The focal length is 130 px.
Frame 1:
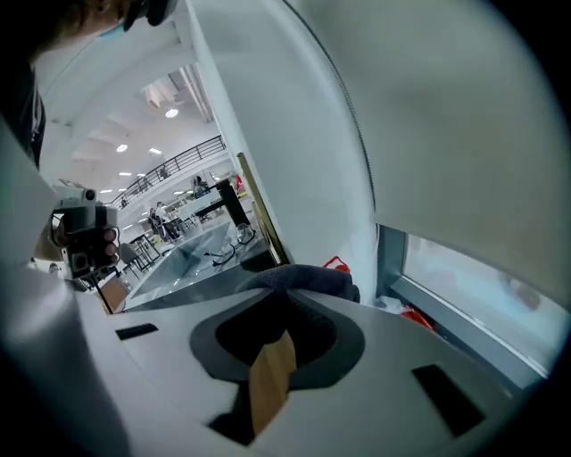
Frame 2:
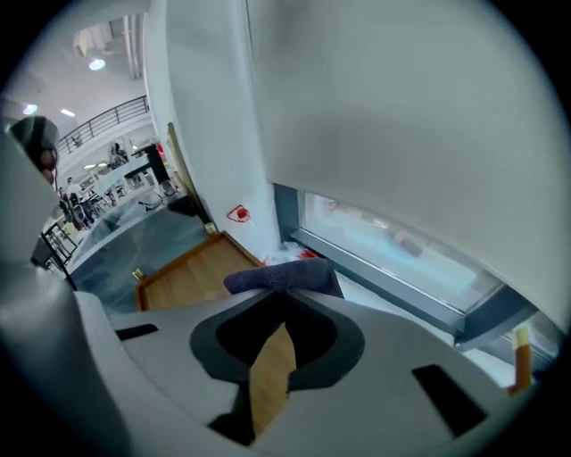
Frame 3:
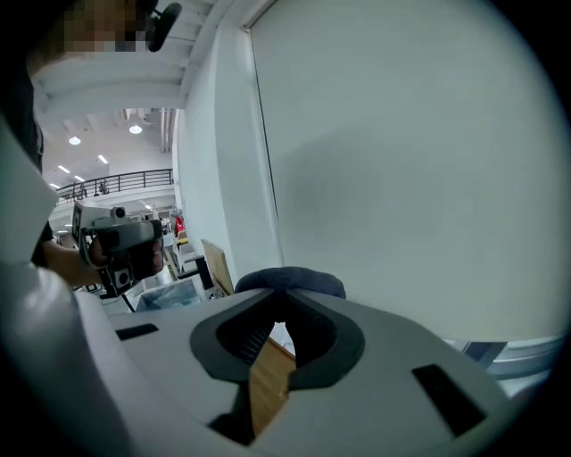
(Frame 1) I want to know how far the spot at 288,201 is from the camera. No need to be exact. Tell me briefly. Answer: Approximately 24 centimetres.
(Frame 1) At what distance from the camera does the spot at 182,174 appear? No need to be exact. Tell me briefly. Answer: Close to 573 centimetres.
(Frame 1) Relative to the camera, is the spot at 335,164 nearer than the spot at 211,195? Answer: Yep.
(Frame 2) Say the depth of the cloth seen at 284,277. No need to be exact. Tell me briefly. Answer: Roughly 10 centimetres from the viewpoint.
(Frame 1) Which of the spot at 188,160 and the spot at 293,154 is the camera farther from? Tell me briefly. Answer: The spot at 188,160 sits farther back.
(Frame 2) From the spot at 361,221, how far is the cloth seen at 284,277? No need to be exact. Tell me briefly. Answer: approx 77 centimetres
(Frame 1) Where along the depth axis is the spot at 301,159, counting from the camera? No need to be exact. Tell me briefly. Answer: Around 22 centimetres.
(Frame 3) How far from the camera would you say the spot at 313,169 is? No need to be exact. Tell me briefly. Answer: Looks like 41 centimetres.
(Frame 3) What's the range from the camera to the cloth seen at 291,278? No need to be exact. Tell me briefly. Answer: I'd estimate 10 centimetres.
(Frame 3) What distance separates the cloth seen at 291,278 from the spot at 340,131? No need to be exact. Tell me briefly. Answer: The distance is about 40 centimetres.
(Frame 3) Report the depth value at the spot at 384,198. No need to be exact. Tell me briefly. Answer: It's roughly 28 centimetres from the lens.
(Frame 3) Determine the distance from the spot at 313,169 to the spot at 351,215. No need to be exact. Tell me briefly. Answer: roughly 19 centimetres
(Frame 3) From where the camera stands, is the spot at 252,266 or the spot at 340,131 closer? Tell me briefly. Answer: The spot at 340,131, I think.
